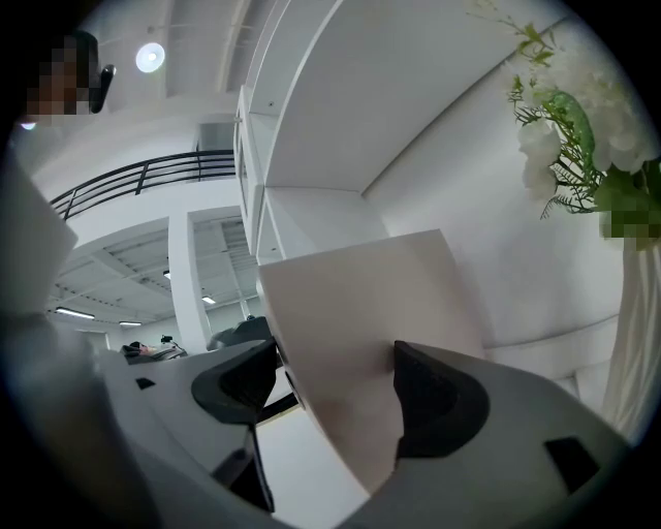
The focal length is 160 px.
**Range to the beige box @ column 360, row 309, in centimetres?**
Approximately 8.5 cm.

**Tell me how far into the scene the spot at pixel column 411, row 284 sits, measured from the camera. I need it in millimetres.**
Its depth is about 105 mm.

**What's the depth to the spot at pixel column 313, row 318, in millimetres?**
It's roughly 73 mm from the lens.

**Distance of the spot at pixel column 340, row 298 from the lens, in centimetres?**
I'd say 8.2 cm.

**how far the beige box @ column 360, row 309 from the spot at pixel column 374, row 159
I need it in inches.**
The distance is about 11.9 in.

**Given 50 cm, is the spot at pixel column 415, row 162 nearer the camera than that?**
Yes.

